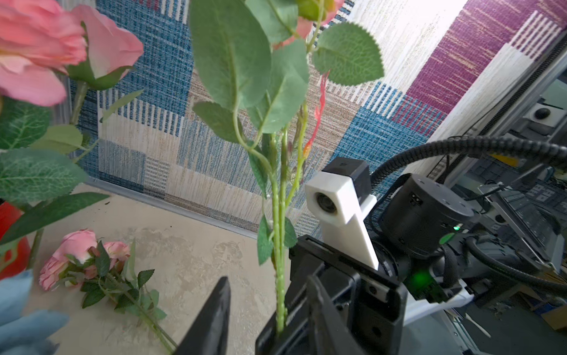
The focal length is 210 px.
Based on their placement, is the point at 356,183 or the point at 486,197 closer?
the point at 356,183

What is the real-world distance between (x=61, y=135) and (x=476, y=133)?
0.797 m

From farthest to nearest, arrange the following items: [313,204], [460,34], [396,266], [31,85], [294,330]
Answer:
[460,34] > [396,266] > [313,204] > [294,330] > [31,85]

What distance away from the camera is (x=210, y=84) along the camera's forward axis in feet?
0.300

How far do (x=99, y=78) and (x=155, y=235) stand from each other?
436mm

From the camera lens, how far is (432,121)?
551 millimetres

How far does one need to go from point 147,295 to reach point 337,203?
41.4cm

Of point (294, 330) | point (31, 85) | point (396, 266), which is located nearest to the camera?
point (31, 85)

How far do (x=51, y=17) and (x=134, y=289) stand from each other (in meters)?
0.424

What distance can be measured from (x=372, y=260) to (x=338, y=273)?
31mm

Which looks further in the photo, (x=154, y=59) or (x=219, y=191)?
(x=219, y=191)

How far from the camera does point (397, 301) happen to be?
16.1 cm

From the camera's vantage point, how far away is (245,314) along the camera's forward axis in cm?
46.8

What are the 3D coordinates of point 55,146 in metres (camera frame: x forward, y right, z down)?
(0.146, -0.173, -0.022)

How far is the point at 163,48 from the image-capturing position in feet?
1.422

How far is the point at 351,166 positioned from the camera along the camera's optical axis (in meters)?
0.163

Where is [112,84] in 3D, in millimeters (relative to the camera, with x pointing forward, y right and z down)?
(173, -153, -78)

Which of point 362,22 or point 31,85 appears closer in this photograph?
point 31,85

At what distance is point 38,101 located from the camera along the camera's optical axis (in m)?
0.073

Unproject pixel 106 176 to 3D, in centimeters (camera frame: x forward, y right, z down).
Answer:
(60.0, -54.1, -0.4)

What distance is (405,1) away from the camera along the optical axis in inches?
16.11

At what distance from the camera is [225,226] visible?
0.630 metres

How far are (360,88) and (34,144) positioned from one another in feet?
1.741
